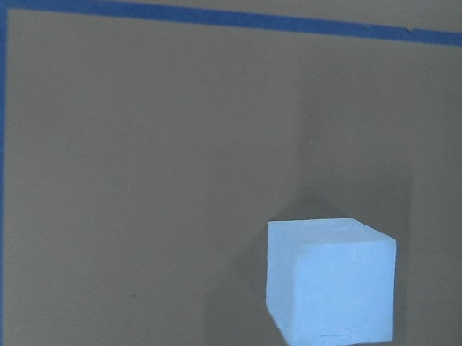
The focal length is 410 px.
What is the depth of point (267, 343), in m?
0.293
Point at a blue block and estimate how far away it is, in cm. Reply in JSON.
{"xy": [330, 267], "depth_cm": 22.9}
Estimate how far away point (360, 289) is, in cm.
23.2
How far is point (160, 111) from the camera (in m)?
0.268
